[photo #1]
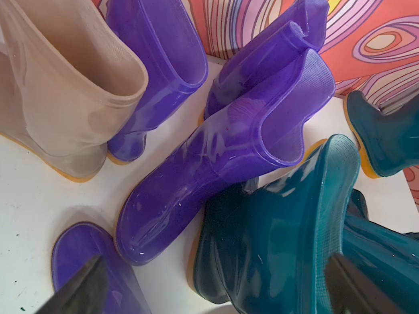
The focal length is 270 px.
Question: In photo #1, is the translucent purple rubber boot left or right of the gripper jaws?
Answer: right

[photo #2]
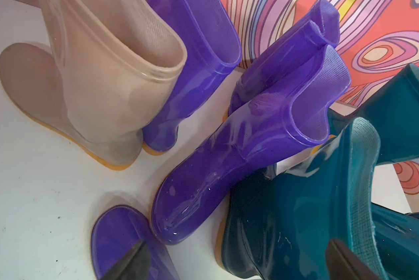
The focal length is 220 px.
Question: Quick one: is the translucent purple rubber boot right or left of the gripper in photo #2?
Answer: right

